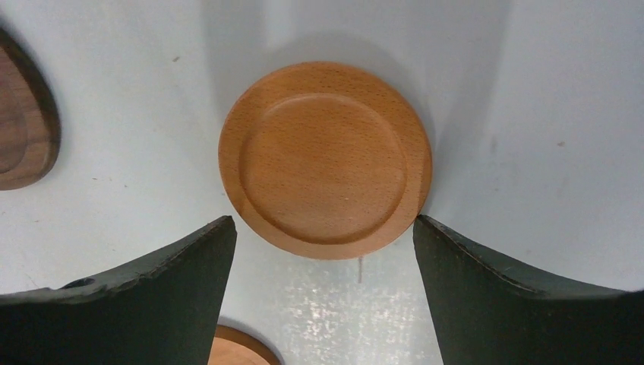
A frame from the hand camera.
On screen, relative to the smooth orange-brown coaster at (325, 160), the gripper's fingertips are lower.
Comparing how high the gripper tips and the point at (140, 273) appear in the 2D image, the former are higher.
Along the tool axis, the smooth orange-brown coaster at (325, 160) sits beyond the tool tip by 10 mm.
